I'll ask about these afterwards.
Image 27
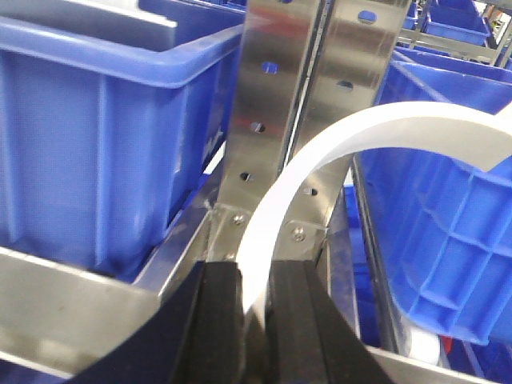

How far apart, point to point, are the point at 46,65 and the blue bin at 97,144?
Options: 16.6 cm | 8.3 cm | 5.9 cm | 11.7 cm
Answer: 5.9 cm
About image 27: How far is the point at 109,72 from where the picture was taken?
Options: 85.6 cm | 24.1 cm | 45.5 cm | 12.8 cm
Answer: 24.1 cm
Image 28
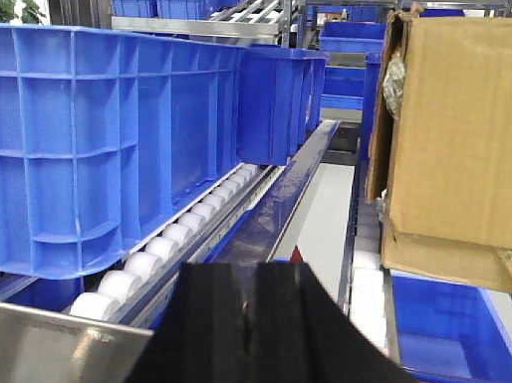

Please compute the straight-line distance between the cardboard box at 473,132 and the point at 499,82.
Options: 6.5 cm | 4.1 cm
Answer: 4.1 cm
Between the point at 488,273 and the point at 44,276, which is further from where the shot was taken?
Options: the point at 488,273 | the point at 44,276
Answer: the point at 488,273
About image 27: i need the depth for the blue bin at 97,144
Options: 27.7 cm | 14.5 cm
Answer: 27.7 cm
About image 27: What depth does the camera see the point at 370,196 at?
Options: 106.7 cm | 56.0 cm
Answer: 56.0 cm
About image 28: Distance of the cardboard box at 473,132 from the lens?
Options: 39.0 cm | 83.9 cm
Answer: 39.0 cm
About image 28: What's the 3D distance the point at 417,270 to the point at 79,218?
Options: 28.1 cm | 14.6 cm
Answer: 28.1 cm
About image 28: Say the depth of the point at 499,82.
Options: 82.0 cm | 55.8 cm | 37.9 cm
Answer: 37.9 cm
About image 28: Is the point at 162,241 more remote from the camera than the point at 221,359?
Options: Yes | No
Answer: Yes
